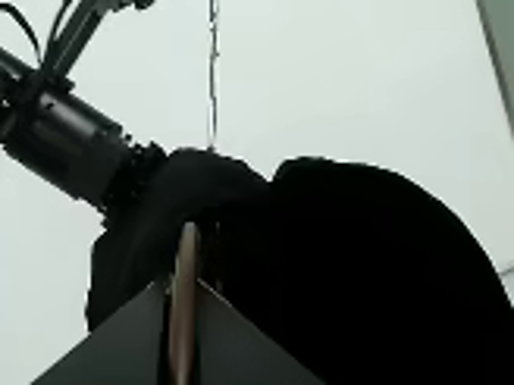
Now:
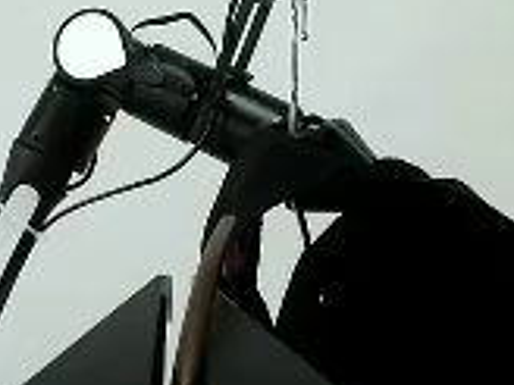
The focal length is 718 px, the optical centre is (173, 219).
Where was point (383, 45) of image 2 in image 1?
[227, 113]
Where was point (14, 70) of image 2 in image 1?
out of view
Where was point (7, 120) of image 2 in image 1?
out of view
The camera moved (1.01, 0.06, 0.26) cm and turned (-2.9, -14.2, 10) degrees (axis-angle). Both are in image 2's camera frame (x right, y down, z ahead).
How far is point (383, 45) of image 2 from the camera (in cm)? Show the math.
In image 1: (227, 113)
Lens distortion: small
Without the rotation = (227, 113) rotated by (2.9, 14.2, -10) degrees = (390, 45)
Shift in x = 390 − 383 = 7 px, too small to triangulate
Estimated depth ≈ 108.6 cm
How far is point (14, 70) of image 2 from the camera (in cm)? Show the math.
In image 1: out of view, so can't triangulate
Estimated depth ≈ 108.8 cm
